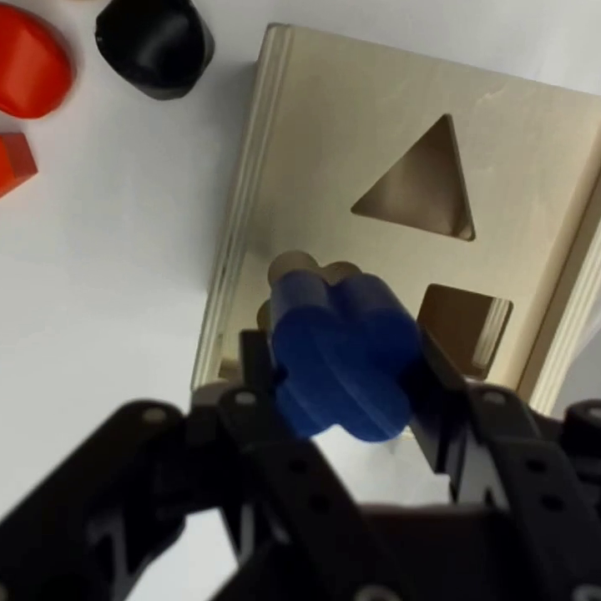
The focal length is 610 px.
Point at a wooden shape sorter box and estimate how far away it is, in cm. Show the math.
Pixel: (439, 172)
Opposite edges: (229, 202), (599, 282)
Span in the image = √((599 - 229)² + (282 - 202)²) = 379 px
Real span ≈ 14.0 cm
Distance = focal length · real span / span in the image = 610 · 14.0 / 379 = 22.5 cm
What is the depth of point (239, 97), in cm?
33.8
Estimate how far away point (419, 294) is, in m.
0.24
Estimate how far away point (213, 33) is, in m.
0.33
